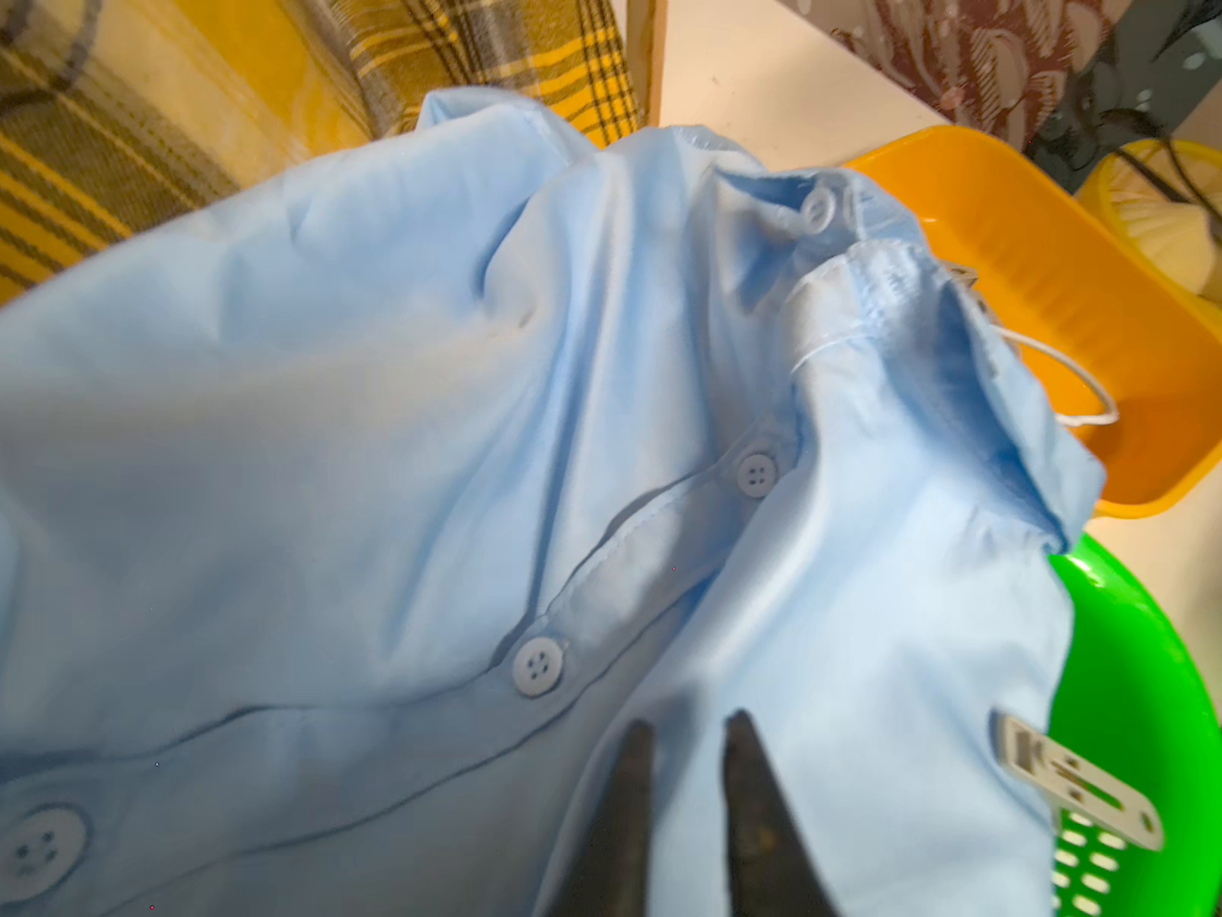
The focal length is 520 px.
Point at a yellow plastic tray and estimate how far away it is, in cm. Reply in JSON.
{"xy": [1067, 288], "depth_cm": 34.5}
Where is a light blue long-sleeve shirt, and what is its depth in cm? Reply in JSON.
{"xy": [512, 441], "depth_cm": 15.3}
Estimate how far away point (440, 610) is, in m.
0.12
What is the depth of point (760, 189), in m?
0.18
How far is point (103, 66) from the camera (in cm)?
12.1
